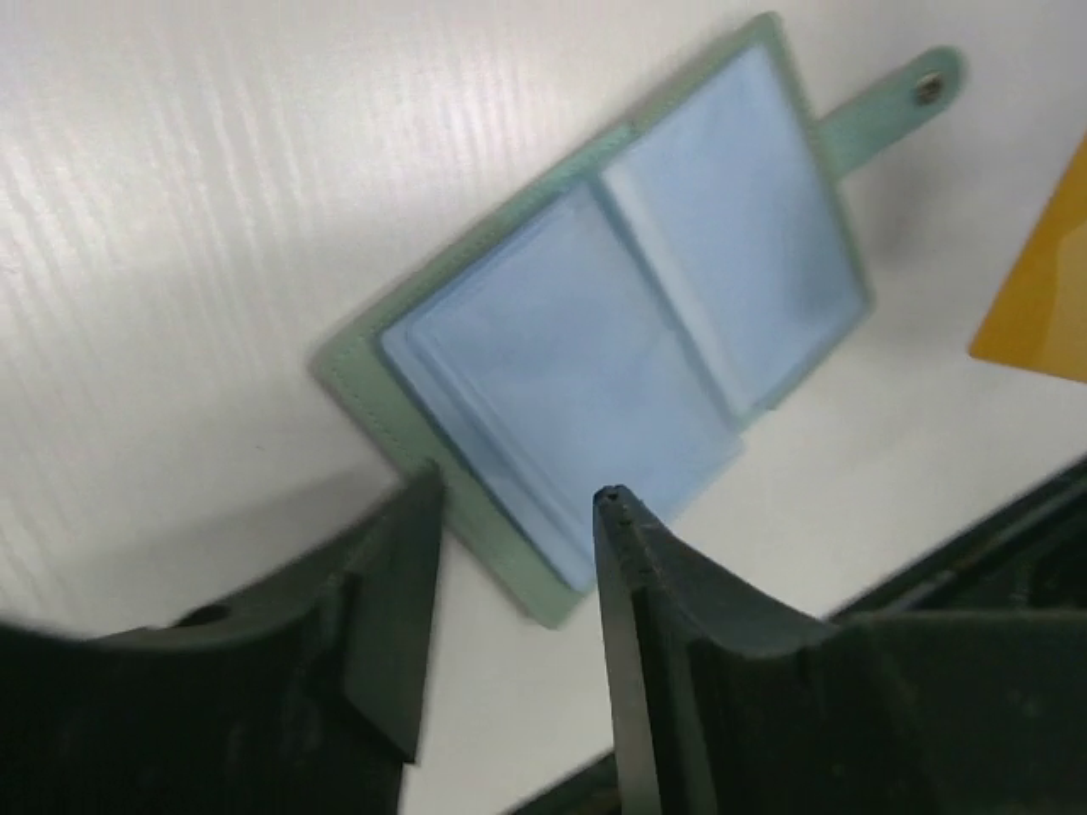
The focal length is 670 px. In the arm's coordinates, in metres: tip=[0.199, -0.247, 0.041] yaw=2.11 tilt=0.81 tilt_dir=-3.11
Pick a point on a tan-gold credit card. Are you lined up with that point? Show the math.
Tan-gold credit card: pixel (1031, 330)
Spot straight below the gripper: (474, 469)
Error right in the image ≈ 0.130 m
Error up in the image ≈ 0.035 m
Image right, in the arm's axes = (cos(yaw), sin(yaw)) = (cos(2.11), sin(2.11)) = (-0.513, 0.858)
Image up, in the arm's axes = (-sin(yaw), cos(yaw)) = (-0.858, -0.513)
Move = error right * image right + error up * image up = 0.130 * (-0.513, 0.858) + 0.035 * (-0.858, -0.513) = (-0.097, 0.094) m
New position = tip + move = (0.199, -0.247) + (-0.097, 0.094) = (0.102, -0.153) m
Length of the move = sqrt((-0.097)^2 + 0.094^2) = 0.135 m
Lined up (within 0.02 m)? 0.135 >= 0.02, so no
